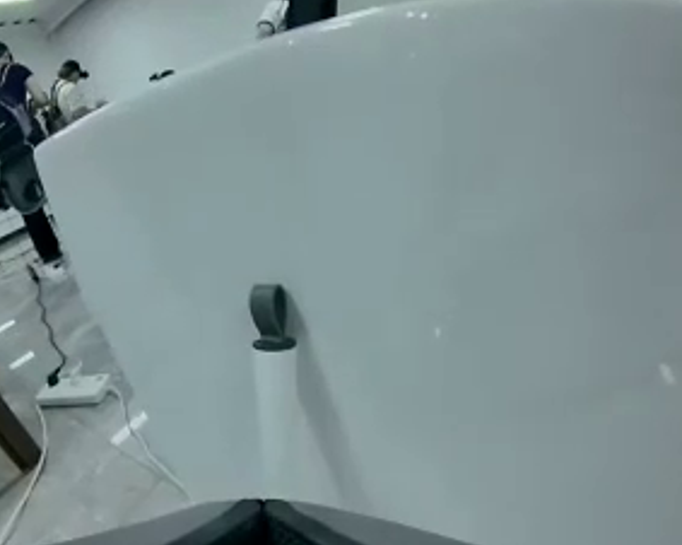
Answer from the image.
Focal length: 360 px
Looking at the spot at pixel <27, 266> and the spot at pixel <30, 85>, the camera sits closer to the spot at pixel <30, 85>.
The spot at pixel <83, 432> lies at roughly 631 millimeters from the camera.
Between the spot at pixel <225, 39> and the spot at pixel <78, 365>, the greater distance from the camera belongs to the spot at pixel <225, 39>.
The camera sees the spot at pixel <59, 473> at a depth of 521 millimeters.
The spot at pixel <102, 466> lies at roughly 550 millimeters from the camera.
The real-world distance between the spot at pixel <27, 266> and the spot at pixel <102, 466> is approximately 2355 millimeters.
